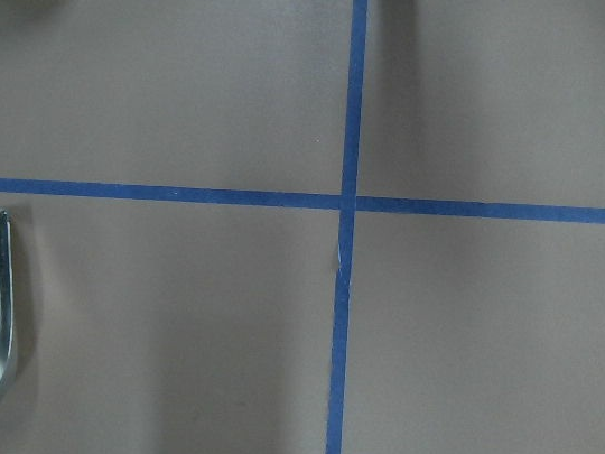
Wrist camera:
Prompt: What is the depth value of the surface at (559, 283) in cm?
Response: 34.0 cm.

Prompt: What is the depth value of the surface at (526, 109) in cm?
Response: 34.8 cm.

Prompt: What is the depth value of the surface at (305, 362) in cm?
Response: 34.4 cm.

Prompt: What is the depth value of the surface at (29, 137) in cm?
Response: 36.5 cm.

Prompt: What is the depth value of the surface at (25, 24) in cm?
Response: 37.1 cm.

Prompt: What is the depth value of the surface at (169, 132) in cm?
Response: 36.0 cm.

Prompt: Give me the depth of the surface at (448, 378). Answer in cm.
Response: 33.9 cm.

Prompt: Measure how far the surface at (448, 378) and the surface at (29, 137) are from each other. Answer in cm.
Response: 33.3 cm.

